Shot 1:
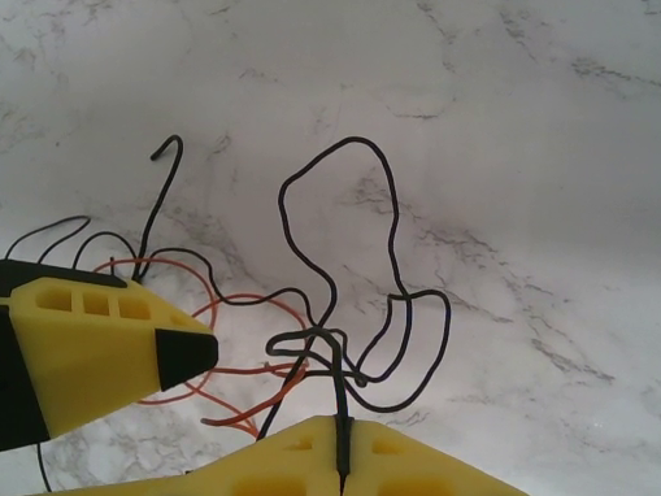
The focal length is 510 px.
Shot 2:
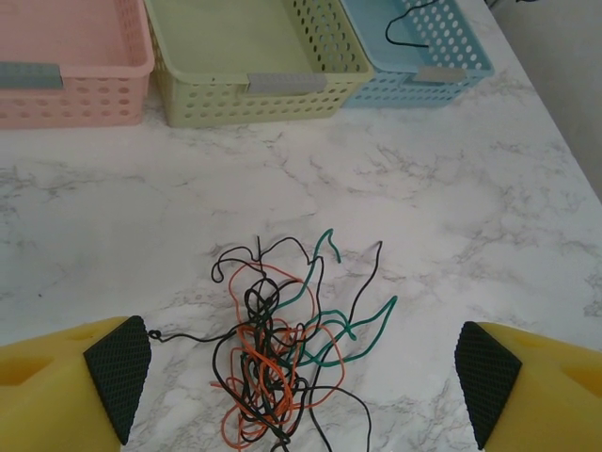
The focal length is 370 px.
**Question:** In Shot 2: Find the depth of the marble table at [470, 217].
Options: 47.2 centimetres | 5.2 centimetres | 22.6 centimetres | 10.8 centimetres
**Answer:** 47.2 centimetres

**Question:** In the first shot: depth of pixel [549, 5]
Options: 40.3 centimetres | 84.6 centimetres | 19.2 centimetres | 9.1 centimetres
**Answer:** 19.2 centimetres

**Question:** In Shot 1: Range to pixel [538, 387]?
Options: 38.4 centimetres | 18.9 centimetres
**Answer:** 18.9 centimetres

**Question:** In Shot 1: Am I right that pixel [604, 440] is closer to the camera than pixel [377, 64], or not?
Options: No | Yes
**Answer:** Yes

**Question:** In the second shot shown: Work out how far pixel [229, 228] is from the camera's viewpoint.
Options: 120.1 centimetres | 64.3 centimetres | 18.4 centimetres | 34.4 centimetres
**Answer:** 34.4 centimetres

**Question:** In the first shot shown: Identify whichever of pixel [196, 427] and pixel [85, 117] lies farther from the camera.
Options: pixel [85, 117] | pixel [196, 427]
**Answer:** pixel [85, 117]

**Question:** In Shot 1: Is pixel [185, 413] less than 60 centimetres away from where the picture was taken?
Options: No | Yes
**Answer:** Yes

